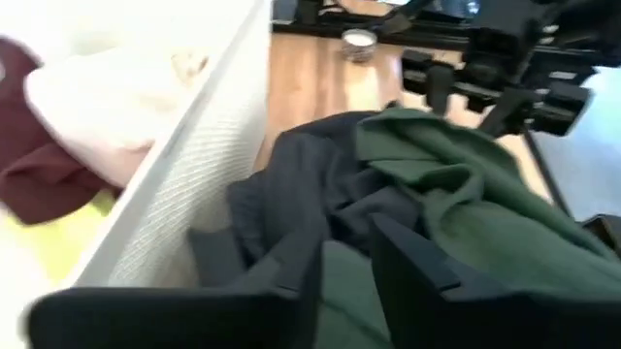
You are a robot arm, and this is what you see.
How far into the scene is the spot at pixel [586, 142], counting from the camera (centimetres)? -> ~55.8 centimetres
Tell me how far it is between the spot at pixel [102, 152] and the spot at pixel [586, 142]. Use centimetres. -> ~73.2 centimetres
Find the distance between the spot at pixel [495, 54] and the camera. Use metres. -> ~0.318 metres
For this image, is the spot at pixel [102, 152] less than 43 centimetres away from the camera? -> yes
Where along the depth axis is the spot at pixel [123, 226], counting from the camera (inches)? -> ~5.2 inches
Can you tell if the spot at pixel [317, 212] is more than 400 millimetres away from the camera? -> no
